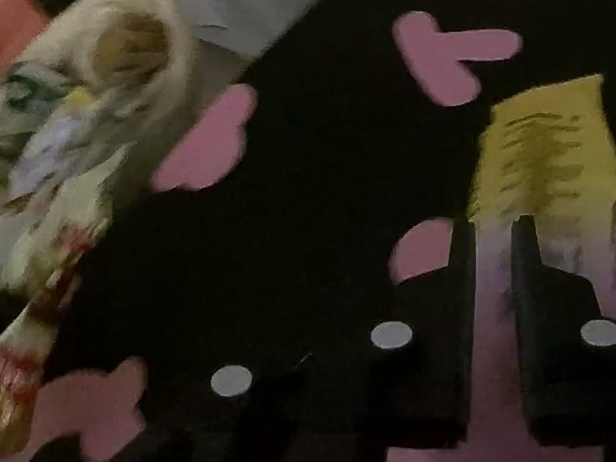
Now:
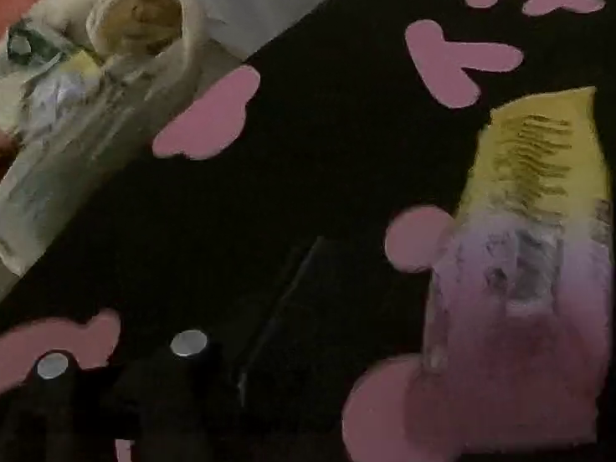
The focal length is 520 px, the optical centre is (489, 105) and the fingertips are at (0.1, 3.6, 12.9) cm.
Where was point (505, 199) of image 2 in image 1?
[515, 209]
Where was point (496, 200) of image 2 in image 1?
[506, 211]
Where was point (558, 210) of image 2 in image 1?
[572, 215]
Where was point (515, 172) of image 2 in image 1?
[523, 178]
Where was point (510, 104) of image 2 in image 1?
[512, 99]
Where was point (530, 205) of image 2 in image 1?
[542, 213]
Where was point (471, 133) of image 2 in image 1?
[473, 136]
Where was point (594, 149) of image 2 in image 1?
[606, 143]
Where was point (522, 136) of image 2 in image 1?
[528, 136]
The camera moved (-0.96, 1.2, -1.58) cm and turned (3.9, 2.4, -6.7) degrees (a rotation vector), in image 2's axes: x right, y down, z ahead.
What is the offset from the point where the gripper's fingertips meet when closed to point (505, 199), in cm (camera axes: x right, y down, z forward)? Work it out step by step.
In image 1: (515, 209)
Lens distortion: small
Without the rotation = (515, 209) rotated by (-3.9, -2.4, 6.7) degrees = (479, 247)
Shift in y = 247 - 199 = 48 px
Pixels from centre = 247 - 105 = 142 px
Depth = (focal length × move down - pixels from centre × move ahead) / shift = (520 × 1.2 - 142 × (-1.58)) / 48 = (624 - (-224.36)) / 48 = 848.36 / 48 = 17.7 cm
Right of the camera = (x - centre x) × depth / focal length = (505 - 489) × 17.7 / 520 = 0.5 cm
Down from the camera = (y - centre y) × depth / focal length = (199 - 105) × 17.7 / 520 = 3.2 cm
Offset = (right, down, depth) - fingertips = (0.5, 3.2, 17.7) - (0.1, 3.6, 12.9) = (0.4, -0.4, 4.8) cm
Would the fingertips close on that exact spot? no
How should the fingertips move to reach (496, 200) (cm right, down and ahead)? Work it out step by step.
In image 1: (506, 211)
Lens distortion: small
Without the rotation = (506, 211) rotated by (-3.9, -2.4, 6.7) degrees = (470, 248)
Shift in y = 248 - 200 = 48 px
Pixels from centre = 248 - 105 = 143 px
Depth = (focal length × move down - pixels from centre × move ahead) / shift = (520 × 1.2 - 143 × (-1.58)) / 48 = (624 - (-225.94)) / 48 = 849.94 / 48 = 17.7 cm
Right of the camera = (x - centre x) × depth / focal length = (496 - 489) × 17.7 / 520 = 0.2 cm
Down from the camera = (y - centre y) × depth / focal length = (200 - 105) × 17.7 / 520 = 3.2 cm
Offset = (right, down, depth) - fingertips = (0.2, 3.2, 17.7) - (0.1, 3.6, 12.9) = (0.1, -0.4, 4.8) cm
Would the fingertips close on that exact spot? no
